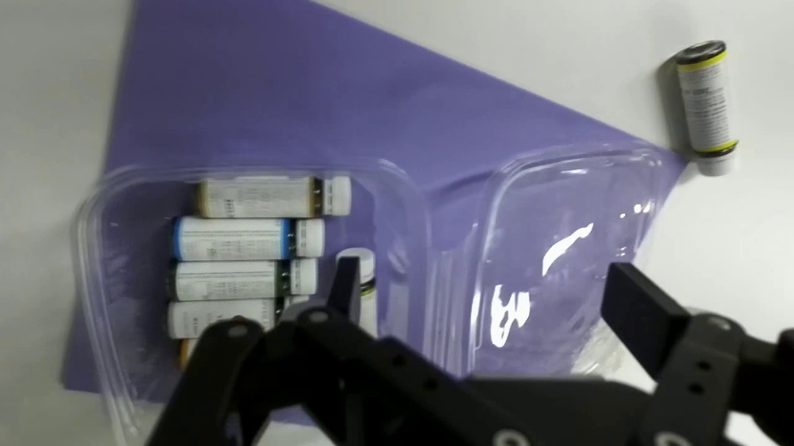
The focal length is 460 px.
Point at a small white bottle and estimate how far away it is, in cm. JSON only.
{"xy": [252, 239], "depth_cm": 23.6}
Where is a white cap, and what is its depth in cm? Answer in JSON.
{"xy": [310, 228], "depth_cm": 24.5}
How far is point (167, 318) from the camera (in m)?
0.25
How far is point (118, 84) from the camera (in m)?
0.22
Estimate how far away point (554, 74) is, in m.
0.26
